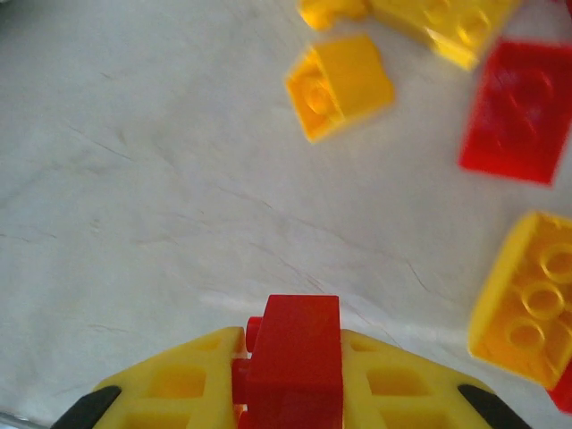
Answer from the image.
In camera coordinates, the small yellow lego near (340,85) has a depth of 13.8 cm.
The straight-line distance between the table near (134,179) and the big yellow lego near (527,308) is 20.8 cm.
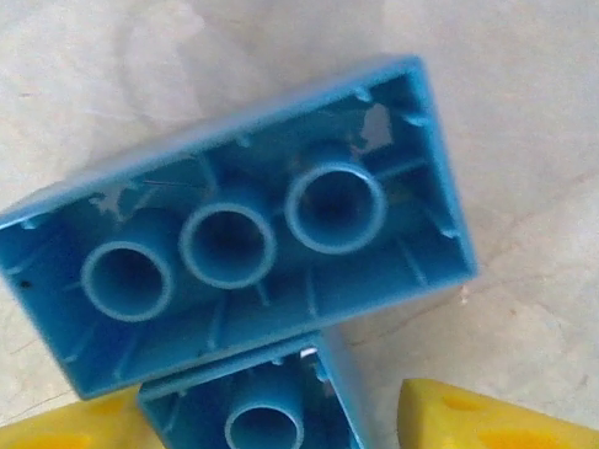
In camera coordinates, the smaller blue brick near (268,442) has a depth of 7.8 cm.
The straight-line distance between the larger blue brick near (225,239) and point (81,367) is 2.9 cm.
